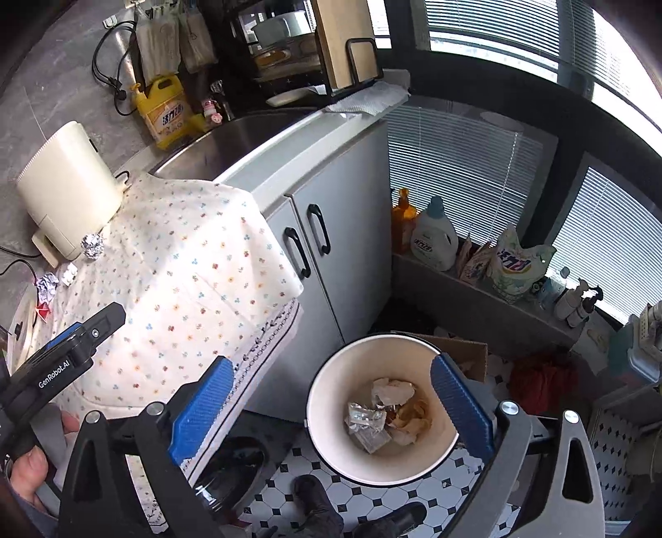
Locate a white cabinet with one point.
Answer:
(331, 232)

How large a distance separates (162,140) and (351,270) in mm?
658

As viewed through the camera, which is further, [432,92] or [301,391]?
[301,391]

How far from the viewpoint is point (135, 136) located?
1.581ft

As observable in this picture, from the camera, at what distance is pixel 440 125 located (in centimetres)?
54.2

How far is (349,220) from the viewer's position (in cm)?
53.8

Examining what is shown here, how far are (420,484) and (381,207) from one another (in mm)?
1020

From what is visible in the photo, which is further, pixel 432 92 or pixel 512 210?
pixel 512 210

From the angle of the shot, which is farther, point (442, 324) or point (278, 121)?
point (442, 324)

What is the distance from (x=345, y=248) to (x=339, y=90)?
35.7 cm

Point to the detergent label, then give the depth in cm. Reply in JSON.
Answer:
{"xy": [172, 116], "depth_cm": 49.3}

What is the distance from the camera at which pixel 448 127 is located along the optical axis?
20.90 inches

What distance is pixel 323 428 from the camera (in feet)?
1.229

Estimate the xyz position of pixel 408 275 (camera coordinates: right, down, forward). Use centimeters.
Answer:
(28.8, -3.1, 92.2)

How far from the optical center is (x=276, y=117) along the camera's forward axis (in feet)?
1.610

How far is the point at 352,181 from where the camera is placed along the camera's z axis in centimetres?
48.5

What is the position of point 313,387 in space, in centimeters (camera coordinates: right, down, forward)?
(-2.6, 15.8, 36.8)

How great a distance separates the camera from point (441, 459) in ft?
0.883

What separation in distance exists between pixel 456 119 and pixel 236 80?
2.005 feet
